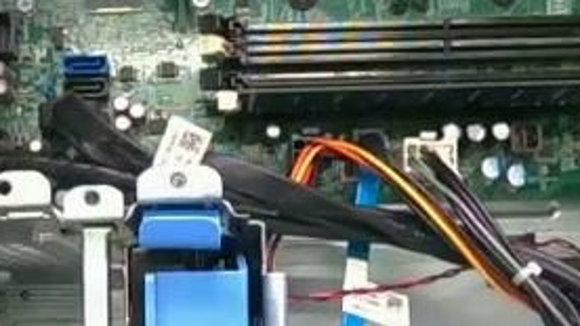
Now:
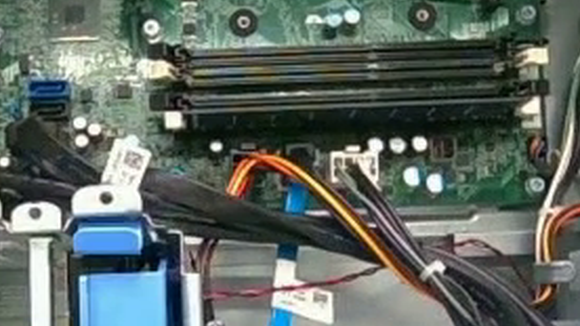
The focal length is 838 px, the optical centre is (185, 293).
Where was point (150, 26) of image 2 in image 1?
out of view
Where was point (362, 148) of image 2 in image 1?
[438, 135]
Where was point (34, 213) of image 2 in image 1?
[91, 198]
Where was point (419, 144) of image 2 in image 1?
[500, 131]
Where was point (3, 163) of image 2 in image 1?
[34, 146]
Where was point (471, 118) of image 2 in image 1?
[558, 104]
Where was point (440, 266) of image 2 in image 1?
[535, 268]
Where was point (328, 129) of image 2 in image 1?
[399, 113]
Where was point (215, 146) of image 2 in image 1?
[272, 131]
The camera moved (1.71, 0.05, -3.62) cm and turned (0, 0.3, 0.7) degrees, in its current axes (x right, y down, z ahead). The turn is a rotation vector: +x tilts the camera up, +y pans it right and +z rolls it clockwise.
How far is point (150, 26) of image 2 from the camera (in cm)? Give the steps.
In image 1: out of view, so can't triangulate
Depth ≈ 35.1 cm
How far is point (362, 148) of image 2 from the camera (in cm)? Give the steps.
In image 1: (438, 135)
Lens distortion: small
Without the rotation = (438, 135) rotated by (0, -0.3, -0.7) degrees = (431, 132)
Shift in x = 431 - 362 = 69 px
Pixels from centre = 431 - 185 = 246 px
Depth = (focal length · move right - pixels from centre · move ahead) / shift = (838 · 1.71 - 246 · (-3.62)) / 69 = (1432.98 - (-890.52)) / 69 = 2323.5 / 69 = 33.7 cm
